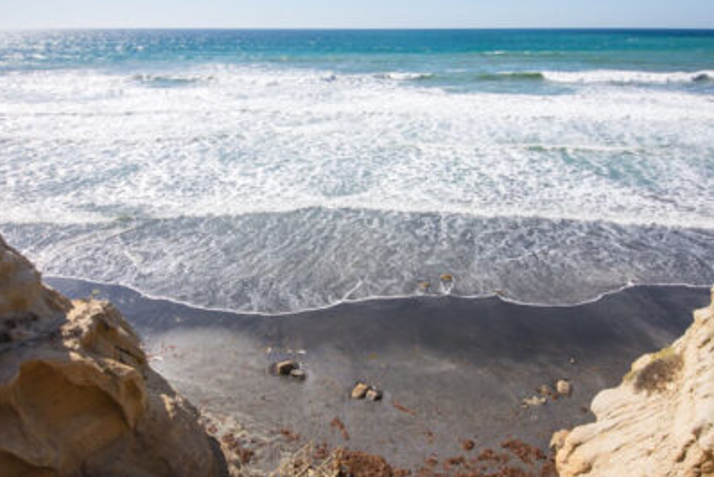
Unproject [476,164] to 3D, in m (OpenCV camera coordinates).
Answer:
(4.33, -2.67, 20.05)

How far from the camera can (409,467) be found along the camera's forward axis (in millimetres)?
7996

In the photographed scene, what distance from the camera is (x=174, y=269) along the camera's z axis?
42.7ft

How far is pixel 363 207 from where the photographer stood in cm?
1613

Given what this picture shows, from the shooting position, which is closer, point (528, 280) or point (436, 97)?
point (528, 280)

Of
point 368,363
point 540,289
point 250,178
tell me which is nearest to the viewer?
point 368,363

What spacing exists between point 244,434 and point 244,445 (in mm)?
217

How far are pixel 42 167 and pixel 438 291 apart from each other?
51.9 feet

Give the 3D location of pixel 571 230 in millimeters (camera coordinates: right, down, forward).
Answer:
(5608, -202, 14432)

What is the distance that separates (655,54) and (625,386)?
70.4m

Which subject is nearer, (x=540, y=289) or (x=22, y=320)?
(x=22, y=320)

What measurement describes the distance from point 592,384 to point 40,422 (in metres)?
8.03

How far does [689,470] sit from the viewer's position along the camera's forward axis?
4.61 meters

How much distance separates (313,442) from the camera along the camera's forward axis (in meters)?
8.42

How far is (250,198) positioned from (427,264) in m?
6.68

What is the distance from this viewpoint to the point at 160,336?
10.8m

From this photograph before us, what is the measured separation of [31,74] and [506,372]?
173 ft

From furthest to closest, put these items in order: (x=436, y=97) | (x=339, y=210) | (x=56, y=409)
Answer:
(x=436, y=97) → (x=339, y=210) → (x=56, y=409)

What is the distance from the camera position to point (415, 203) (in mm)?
16366

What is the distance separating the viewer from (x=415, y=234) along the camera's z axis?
1441 cm

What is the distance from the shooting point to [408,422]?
8721 mm

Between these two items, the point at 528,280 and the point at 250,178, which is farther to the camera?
the point at 250,178

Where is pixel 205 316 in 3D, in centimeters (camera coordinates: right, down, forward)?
(-305, 159, 1132)
